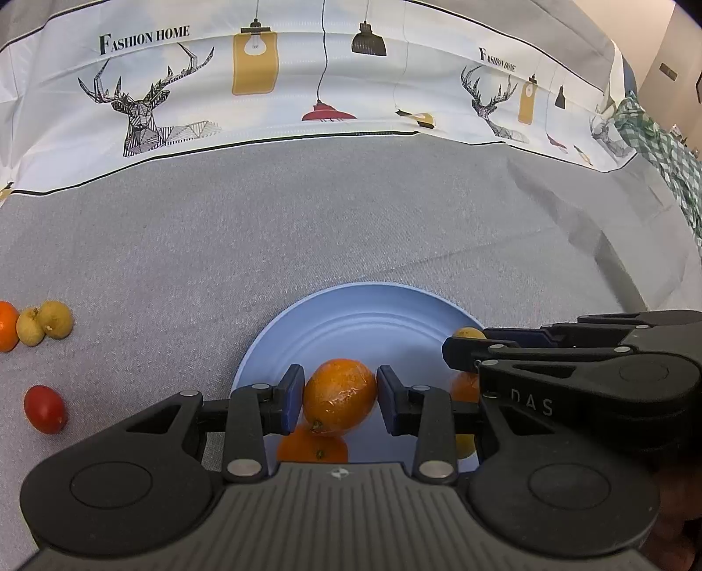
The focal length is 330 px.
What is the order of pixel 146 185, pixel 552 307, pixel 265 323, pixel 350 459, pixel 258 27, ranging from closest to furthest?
pixel 350 459 → pixel 265 323 → pixel 146 185 → pixel 552 307 → pixel 258 27

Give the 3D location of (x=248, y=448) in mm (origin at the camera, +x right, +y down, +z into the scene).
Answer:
(-22, 36, 68)

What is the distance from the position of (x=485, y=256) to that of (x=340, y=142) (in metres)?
0.22

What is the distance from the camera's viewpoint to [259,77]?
14.39 inches

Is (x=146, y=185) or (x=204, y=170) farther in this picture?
(x=204, y=170)

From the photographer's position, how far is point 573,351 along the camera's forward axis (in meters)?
0.11

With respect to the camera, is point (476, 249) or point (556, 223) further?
point (556, 223)

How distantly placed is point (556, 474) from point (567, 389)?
35mm

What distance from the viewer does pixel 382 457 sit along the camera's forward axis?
0.18 m

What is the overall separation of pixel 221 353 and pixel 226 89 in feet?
1.16

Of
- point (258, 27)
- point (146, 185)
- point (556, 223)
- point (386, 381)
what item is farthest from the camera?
point (556, 223)

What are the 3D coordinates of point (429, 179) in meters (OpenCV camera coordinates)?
(0.106, -0.141, 0.373)

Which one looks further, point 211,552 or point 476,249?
point 476,249

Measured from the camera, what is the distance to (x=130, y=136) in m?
0.32

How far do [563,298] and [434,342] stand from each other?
7.92 inches

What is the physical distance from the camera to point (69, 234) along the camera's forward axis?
0.22 m

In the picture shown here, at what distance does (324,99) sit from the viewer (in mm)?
426

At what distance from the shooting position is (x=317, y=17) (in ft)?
1.13

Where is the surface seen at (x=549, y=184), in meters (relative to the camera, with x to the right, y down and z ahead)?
(0.323, -0.172, 0.415)

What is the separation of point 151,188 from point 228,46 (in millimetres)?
240

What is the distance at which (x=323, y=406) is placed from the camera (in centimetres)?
13.9

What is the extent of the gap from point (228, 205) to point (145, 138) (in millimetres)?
186

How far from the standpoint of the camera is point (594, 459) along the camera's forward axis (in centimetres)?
5.1
